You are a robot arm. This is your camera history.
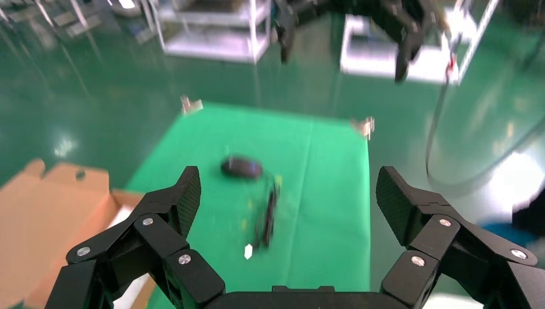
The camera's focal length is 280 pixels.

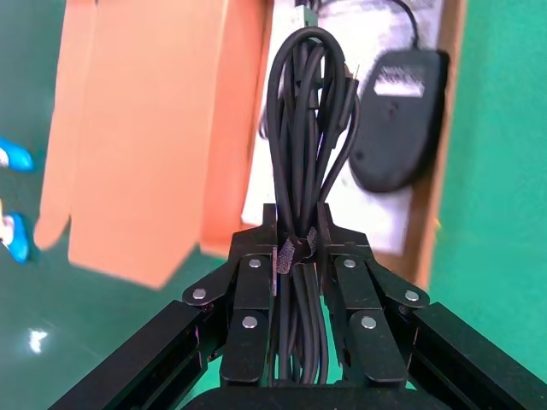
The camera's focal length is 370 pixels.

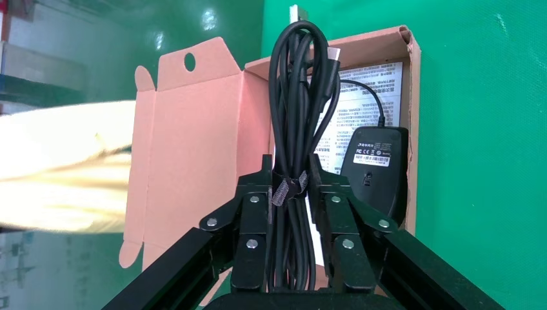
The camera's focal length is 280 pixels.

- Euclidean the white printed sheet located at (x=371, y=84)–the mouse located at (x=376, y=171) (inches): 3.4
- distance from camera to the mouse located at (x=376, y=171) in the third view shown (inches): 9.5
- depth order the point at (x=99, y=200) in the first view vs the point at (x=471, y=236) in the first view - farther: point at (x=99, y=200) in the first view
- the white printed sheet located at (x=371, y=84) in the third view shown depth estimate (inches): 10.6
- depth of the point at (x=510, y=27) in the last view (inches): 8.1
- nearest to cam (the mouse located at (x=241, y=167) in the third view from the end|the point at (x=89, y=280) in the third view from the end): point at (x=89, y=280) in the third view from the end
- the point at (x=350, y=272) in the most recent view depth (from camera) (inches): 3.2
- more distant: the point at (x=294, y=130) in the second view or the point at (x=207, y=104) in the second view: point at (x=207, y=104) in the second view
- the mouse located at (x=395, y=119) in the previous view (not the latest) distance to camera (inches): 10.5
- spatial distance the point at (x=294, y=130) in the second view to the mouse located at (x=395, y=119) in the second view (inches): 5.6
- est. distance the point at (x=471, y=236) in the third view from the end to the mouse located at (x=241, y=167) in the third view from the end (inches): 23.2
